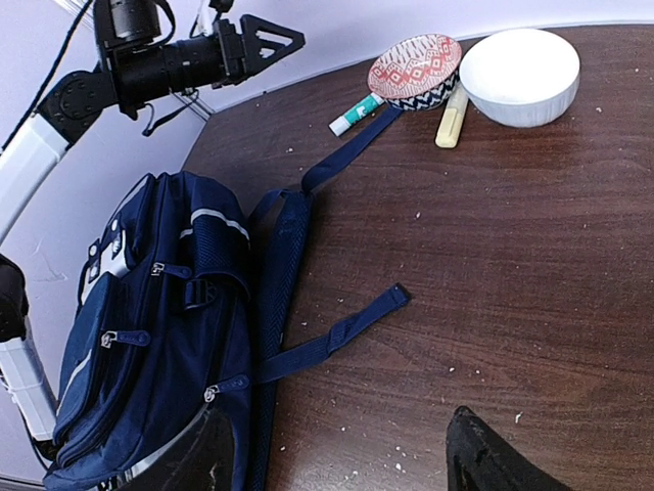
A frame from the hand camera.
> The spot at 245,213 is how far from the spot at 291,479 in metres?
About 0.358 m.
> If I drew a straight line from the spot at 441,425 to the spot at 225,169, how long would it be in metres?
roughly 0.532 m
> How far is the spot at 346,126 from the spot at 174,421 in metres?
Looks like 0.394 m.
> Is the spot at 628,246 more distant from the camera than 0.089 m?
Yep
